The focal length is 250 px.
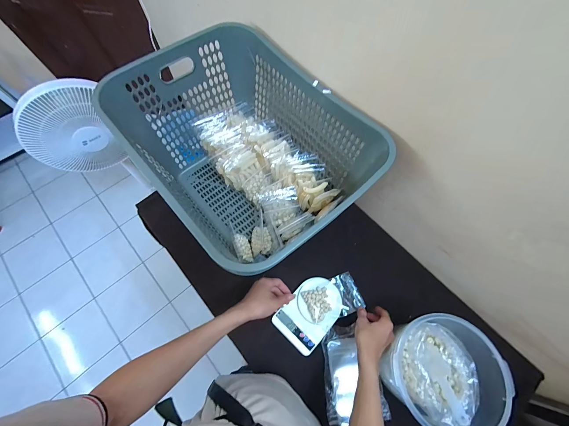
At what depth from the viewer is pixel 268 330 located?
650mm

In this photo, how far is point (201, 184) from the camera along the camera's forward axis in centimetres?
83.5

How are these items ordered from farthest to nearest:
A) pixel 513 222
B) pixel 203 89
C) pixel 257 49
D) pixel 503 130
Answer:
1. pixel 203 89
2. pixel 257 49
3. pixel 513 222
4. pixel 503 130

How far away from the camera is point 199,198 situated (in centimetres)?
81.2

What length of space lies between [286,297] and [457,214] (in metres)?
0.419

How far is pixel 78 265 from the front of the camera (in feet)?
5.089

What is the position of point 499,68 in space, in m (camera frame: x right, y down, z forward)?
(0.339, -0.228, 0.388)

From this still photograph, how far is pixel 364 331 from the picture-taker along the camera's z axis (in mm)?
522

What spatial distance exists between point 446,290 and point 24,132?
1.319m

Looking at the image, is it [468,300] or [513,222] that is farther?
[468,300]

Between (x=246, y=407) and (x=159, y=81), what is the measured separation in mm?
743

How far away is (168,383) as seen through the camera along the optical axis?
409 mm

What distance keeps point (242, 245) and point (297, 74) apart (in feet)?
1.536

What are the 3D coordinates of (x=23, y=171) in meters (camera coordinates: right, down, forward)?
(-1.856, -0.295, 1.744)

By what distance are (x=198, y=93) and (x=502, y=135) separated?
0.717 metres

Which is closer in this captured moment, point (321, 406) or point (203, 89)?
point (321, 406)

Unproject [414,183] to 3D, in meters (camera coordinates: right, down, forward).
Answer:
(0.310, -0.071, 0.584)

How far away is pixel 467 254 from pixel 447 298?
0.164 m

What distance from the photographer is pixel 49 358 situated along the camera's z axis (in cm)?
139.8

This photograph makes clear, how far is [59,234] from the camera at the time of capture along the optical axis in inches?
62.25

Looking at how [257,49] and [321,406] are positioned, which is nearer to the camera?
[321,406]

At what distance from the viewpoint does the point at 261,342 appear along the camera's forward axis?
25.28 inches

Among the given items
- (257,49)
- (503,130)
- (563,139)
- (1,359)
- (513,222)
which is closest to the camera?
(563,139)
